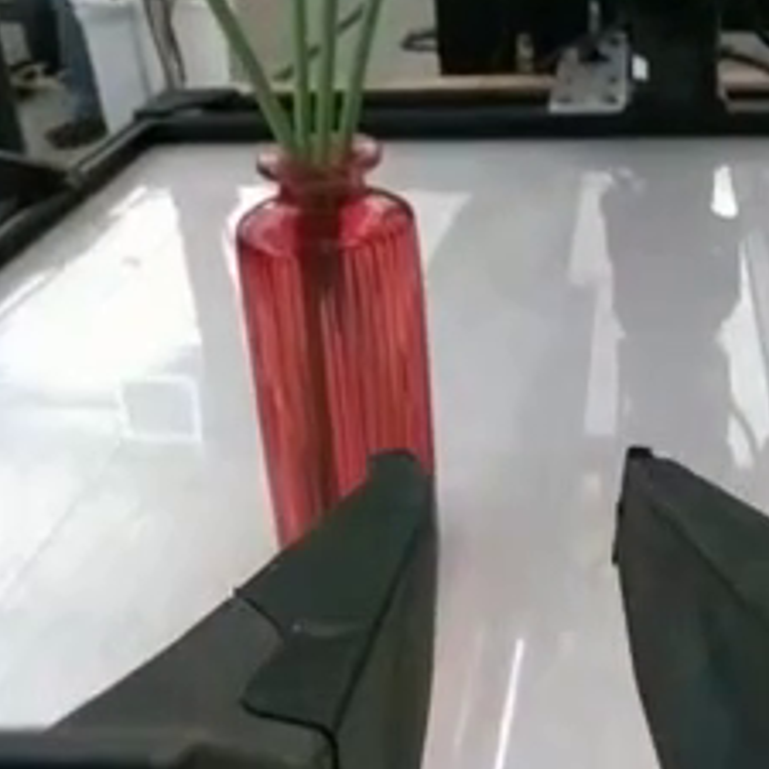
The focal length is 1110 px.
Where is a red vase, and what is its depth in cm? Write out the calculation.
Pixel: (333, 295)
Edges: (252, 350), (424, 325)
Span in pixels = √((424 - 252)² + (350 - 325)²) = 174 px
True span ≈ 5.2 cm
Depth = focal length · true span / span in pixels = 1110 · 5.2 / 174 = 33.2 cm
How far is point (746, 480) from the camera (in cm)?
39.7
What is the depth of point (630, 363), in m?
0.477
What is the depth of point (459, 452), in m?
0.425
